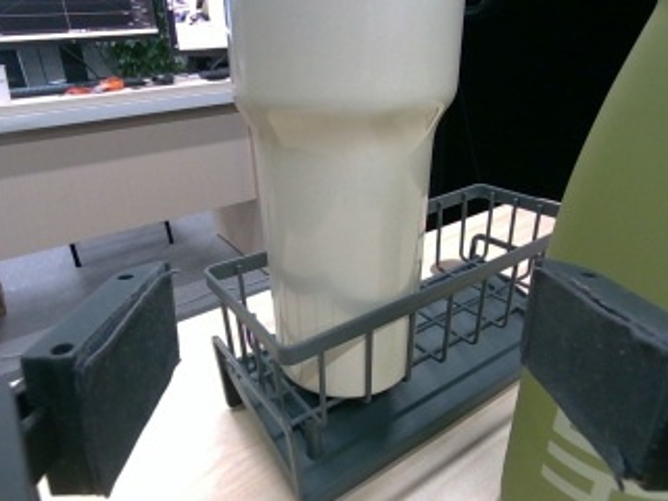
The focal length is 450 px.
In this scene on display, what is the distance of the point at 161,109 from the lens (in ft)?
4.343

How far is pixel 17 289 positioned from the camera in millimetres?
1787

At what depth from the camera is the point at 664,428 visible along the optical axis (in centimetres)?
6.7

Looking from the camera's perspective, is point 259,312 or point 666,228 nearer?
point 666,228

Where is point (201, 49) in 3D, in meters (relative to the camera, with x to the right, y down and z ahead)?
(-0.509, -0.773, 1.702)

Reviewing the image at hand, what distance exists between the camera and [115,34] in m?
1.569

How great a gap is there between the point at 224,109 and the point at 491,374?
1.375 meters

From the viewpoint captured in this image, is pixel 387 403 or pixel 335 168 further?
pixel 387 403

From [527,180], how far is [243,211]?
43.33 inches

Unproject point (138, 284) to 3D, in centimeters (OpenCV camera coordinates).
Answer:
(-3.8, 0.7, 8.5)

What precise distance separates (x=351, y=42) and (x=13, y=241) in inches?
57.15

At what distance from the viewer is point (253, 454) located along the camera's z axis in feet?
0.851

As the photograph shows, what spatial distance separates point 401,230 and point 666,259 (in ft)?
0.315

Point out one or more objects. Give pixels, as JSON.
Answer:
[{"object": "dark wire basket", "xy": [416, 345]}]

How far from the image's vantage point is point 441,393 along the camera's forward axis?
276mm

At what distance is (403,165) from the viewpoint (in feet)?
0.606

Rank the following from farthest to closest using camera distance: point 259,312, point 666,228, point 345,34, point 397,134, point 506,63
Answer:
point 506,63 → point 259,312 → point 397,134 → point 345,34 → point 666,228

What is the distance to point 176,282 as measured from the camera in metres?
1.809
